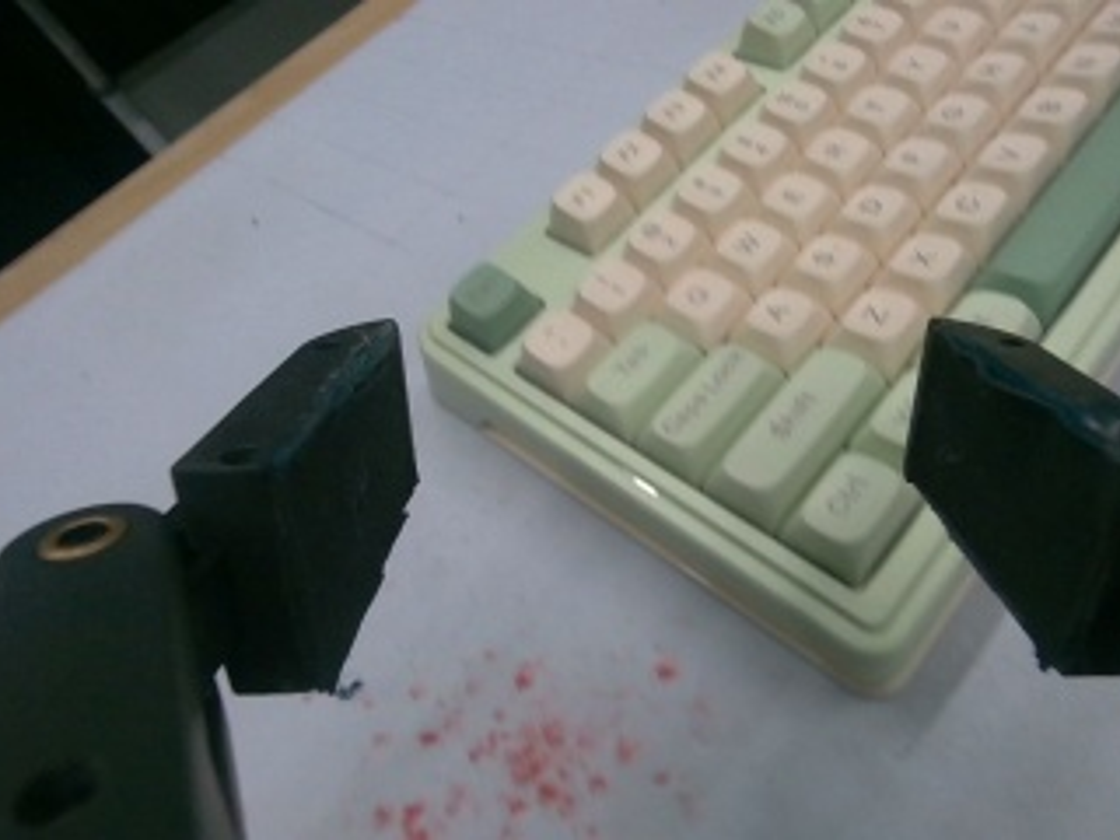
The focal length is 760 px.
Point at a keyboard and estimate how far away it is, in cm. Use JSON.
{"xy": [908, 162], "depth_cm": 18.5}
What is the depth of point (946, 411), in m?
0.10
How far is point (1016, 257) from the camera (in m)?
0.16
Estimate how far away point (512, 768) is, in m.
0.16
